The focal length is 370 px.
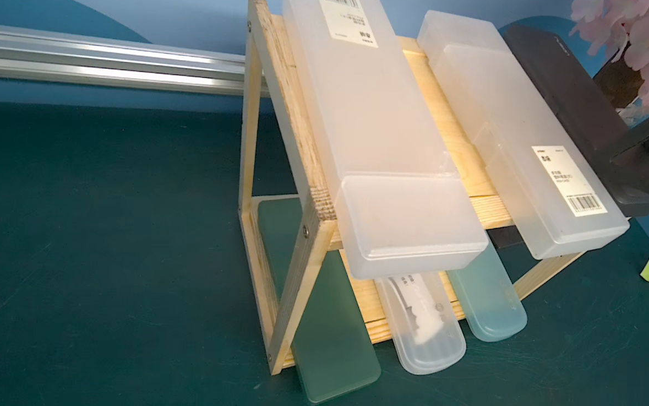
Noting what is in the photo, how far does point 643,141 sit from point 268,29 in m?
0.236

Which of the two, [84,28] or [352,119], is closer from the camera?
[352,119]

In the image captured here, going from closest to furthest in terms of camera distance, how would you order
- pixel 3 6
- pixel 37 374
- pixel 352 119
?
pixel 352 119 < pixel 37 374 < pixel 3 6

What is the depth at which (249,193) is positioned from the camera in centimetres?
38.4

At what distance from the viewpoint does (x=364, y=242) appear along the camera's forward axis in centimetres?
15.7

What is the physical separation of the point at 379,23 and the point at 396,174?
0.118m

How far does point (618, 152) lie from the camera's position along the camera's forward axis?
209mm

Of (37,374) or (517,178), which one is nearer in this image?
(517,178)

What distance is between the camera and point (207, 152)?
0.463 metres

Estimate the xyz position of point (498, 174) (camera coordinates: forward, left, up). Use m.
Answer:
(0.220, -0.112, 0.017)

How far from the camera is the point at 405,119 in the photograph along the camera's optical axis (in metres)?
0.201

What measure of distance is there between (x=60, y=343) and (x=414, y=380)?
30.5 centimetres

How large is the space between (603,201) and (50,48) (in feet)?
1.626

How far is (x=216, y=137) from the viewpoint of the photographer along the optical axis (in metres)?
0.477

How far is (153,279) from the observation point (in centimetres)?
37.1

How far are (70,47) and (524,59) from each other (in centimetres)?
42.9

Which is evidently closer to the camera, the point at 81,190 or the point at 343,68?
the point at 343,68

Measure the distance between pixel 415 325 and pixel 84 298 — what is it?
0.290 metres

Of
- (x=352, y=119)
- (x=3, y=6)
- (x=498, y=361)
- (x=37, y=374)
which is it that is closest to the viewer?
(x=352, y=119)

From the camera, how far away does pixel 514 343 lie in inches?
15.65

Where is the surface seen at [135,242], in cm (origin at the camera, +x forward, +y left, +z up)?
(38.9, 17.3, -3.7)

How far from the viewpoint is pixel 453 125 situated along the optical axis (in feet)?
0.815

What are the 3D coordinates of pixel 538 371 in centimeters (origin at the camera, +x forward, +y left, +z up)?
(38.4, -25.1, -18.6)
